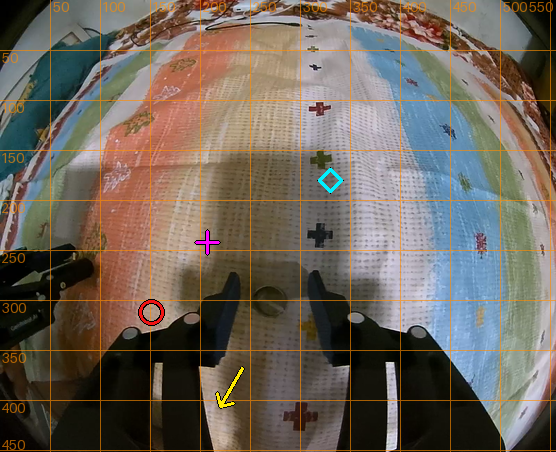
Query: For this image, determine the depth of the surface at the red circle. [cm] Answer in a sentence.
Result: From where the picture was taken, the surface at the red circle is about 11.9 cm away.
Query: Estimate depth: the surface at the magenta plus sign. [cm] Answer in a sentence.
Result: Seen from the camera, the surface at the magenta plus sign lies at a depth of 13.5 cm.
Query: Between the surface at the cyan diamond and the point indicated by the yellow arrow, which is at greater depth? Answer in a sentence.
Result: Depth comparison of the surface at the cyan diamond and the point indicated by the yellow arrow: the farther is the surface at the cyan diamond.
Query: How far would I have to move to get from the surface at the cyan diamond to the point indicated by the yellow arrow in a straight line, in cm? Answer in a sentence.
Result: The straight-line distance between the surface at the cyan diamond and the point indicated by the yellow arrow is 16.8 cm.
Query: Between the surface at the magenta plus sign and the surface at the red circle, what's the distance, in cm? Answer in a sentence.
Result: Going straight from the surface at the magenta plus sign to the surface at the red circle covers 6.4 cm.
